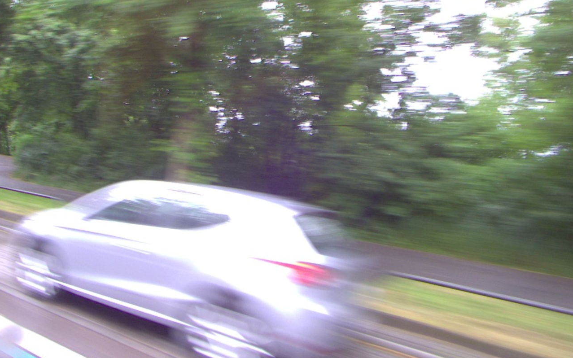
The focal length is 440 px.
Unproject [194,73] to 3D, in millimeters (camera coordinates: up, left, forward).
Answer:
(1993, 1811, 8687)

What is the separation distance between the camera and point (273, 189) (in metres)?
17.8

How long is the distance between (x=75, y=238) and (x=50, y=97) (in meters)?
23.2

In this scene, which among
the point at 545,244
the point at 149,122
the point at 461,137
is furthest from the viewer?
the point at 149,122

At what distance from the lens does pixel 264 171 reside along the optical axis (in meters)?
15.8

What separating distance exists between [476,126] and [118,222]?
38.9 ft

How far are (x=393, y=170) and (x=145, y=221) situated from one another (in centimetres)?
936

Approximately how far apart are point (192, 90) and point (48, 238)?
4.68 meters

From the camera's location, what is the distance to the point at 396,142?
1289cm

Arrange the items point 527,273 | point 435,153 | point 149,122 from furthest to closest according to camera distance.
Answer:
point 149,122
point 435,153
point 527,273

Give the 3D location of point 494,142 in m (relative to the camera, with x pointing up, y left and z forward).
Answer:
(1.04, -6.28, 13.69)

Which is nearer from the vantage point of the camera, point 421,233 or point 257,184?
point 421,233

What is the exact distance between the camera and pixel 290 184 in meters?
15.6

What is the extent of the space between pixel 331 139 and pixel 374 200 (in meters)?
3.54

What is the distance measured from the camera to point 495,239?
10697mm

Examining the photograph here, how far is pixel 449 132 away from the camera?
12255 mm

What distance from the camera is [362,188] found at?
12.6 m

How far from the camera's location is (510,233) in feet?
36.7

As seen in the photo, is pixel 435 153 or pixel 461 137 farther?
pixel 435 153

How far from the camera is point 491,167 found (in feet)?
44.0

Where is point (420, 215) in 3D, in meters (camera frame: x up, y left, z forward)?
(-0.97, -3.66, 12.24)

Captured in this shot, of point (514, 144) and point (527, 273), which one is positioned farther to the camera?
point (514, 144)

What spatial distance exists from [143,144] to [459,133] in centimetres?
1272
